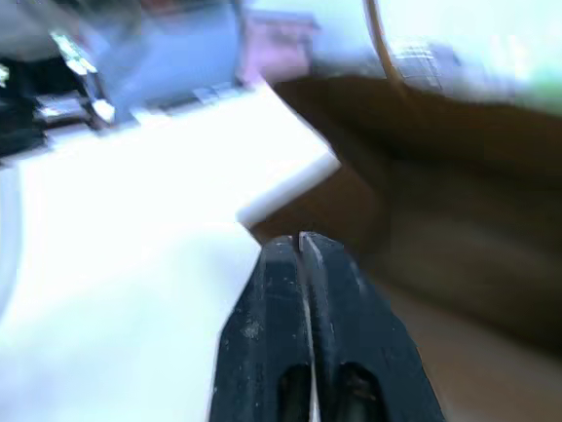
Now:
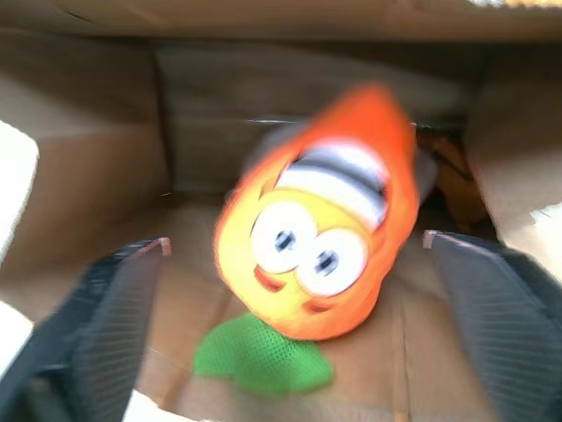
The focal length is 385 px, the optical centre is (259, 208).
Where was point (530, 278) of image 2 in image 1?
on the gripper
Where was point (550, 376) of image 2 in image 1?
on the gripper
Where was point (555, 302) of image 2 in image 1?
on the gripper
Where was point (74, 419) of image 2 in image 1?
on the gripper
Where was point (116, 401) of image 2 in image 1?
on the gripper
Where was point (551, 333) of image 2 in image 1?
on the gripper
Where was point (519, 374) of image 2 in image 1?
on the gripper
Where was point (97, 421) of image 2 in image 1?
on the gripper
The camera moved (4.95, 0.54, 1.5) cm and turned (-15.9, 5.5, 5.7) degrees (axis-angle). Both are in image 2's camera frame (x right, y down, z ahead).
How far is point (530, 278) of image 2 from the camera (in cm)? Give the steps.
Same point in image 1: it moves with the camera, so can't triangulate
Depth by eye ≈ 7.1 cm
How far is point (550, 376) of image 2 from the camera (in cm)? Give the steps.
Same point in image 1: it moves with the camera, so can't triangulate
Depth by eye ≈ 6.2 cm
